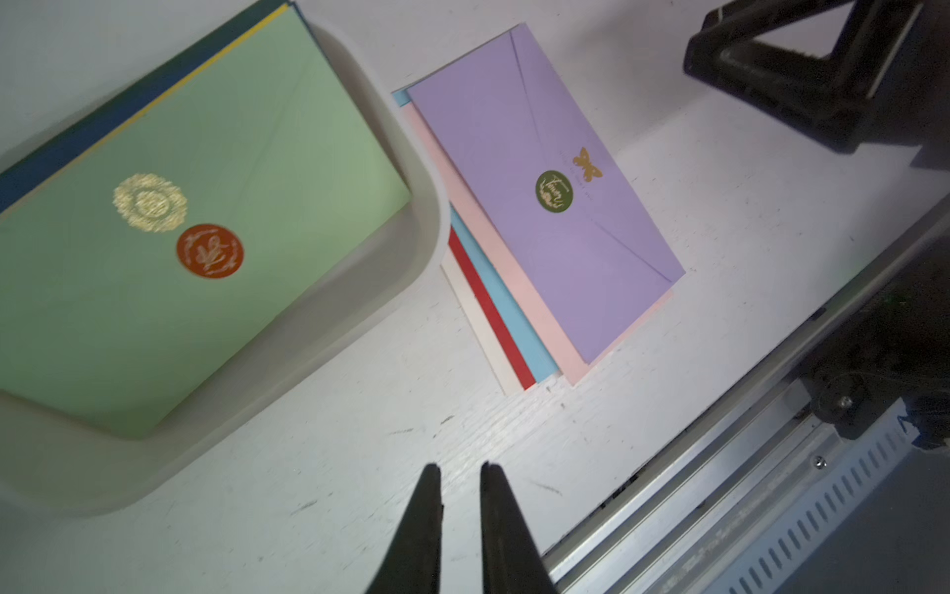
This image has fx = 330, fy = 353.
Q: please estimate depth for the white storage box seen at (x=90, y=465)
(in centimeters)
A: 17.2 centimeters
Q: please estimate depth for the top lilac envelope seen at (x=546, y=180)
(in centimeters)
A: 25.4 centimeters
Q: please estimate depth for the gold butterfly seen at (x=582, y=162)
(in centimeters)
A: 25.9 centimeters
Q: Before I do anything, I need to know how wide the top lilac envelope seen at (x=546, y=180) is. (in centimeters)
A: 10.8 centimeters
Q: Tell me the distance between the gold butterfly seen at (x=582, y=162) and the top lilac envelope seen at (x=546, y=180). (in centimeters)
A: 3.3 centimeters
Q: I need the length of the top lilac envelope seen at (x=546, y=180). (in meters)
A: 0.228 meters
